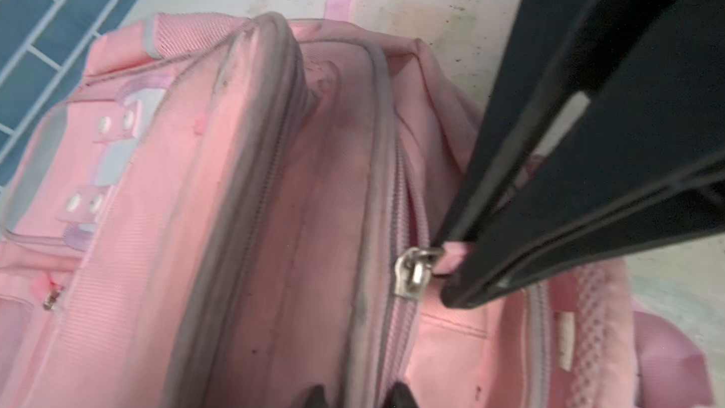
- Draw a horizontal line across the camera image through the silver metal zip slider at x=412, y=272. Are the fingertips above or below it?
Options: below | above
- below
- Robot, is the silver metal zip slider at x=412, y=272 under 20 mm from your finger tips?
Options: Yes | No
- No
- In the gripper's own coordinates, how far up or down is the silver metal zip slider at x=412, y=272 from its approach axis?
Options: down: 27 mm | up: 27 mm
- up: 27 mm
